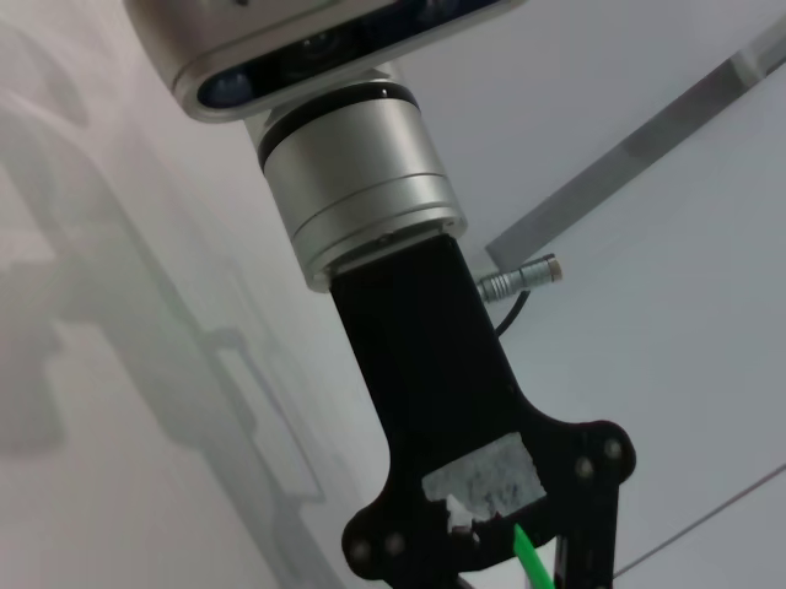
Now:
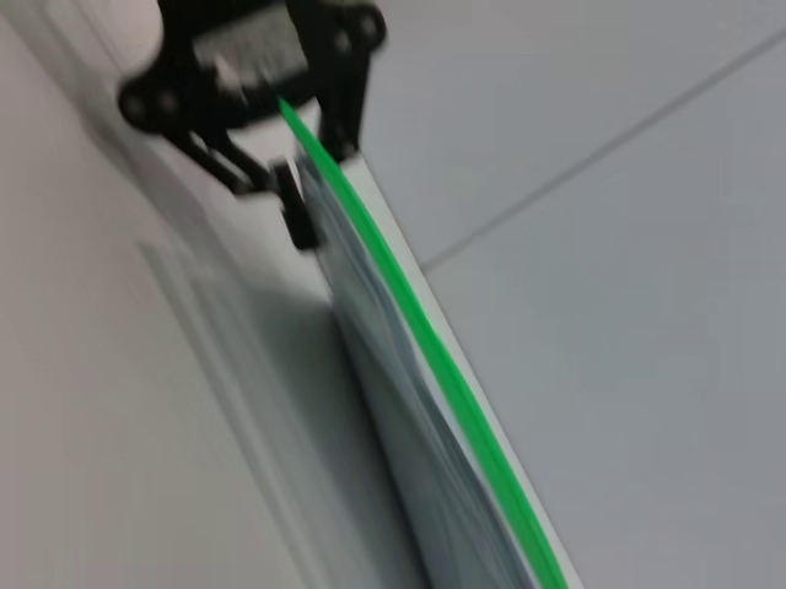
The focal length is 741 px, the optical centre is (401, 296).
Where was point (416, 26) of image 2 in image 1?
[584, 306]
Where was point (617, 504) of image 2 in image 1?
out of view
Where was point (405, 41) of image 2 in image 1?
[574, 321]
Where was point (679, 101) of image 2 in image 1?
out of view
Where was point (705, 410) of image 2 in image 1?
out of view
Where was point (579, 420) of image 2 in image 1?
out of view
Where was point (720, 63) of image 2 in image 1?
out of view
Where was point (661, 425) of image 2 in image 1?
out of view
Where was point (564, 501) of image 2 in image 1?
out of view
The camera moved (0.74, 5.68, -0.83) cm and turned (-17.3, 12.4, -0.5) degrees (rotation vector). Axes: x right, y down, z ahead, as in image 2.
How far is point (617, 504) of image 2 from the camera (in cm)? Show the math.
Same point in image 1: out of view, so can't triangulate
Estimated depth ≈ 56.8 cm
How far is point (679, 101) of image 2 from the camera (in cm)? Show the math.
Same point in image 1: out of view, so can't triangulate
Estimated depth ≈ 61.0 cm
